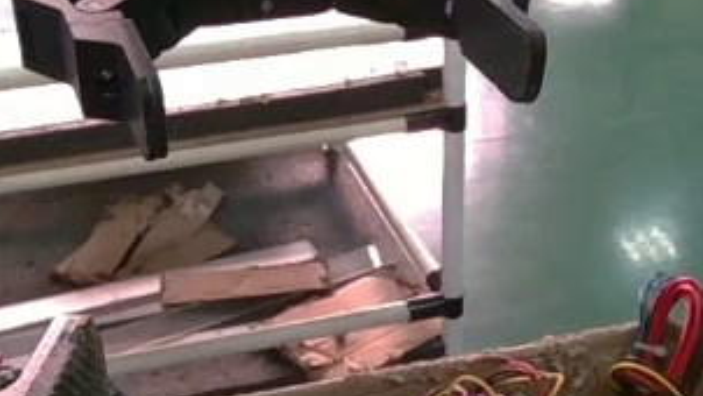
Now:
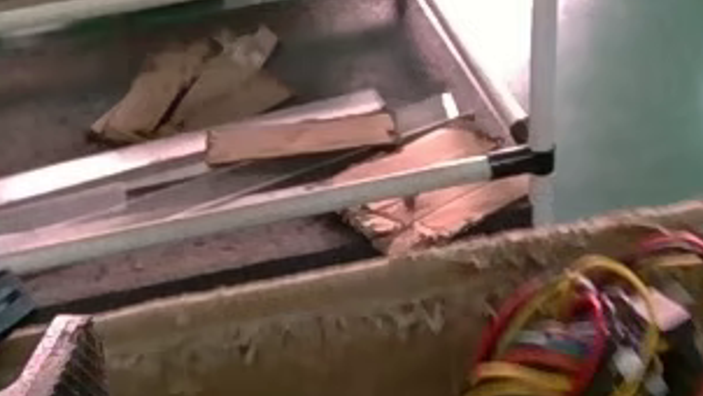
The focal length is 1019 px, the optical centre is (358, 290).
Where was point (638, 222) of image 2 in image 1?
[496, 355]
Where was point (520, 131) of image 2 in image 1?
[434, 280]
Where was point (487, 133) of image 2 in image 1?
[406, 281]
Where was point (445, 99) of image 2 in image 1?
[370, 250]
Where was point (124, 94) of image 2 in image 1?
[85, 240]
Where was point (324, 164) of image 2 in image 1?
[265, 306]
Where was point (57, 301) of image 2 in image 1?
out of view
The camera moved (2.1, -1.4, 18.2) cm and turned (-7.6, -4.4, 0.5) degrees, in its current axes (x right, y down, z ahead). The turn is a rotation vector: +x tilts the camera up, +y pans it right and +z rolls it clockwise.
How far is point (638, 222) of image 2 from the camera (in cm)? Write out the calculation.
In image 1: (496, 355)
Lens distortion: small
Without the rotation = (496, 355) rotated by (7.6, 4.4, -0.5) degrees = (577, 218)
Parallax in x = 577 − 638 = -61 px
Pixels from centre = 577 − 358 = 219 px
Depth = (focal length × move right − pixels from centre × move ahead) / parallax = (1019 × 2.1 − 219 × 18.2) / (-61) = (2139.9 − 3985.8) / (-61) = -1845.9 / (-61) = 30.3 cm
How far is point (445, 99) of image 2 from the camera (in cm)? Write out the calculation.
In image 1: (370, 250)
Lens distortion: small
Without the rotation = (370, 250) rotated by (7.6, 4.4, -0.5) degrees = (448, 112)
Parallax in y = 112 − 99 = 13 px
Pixels from centre = 112 − 290 = -178 px
Depth = (focal length × move down − pixels from centre × move ahead) / parallax = (1019 × (-1.4) − (-178) × 18.2) / 13 = (-1426.6 − (-3239.6)) / 13 = 1813 / 13 = 139.5 cm
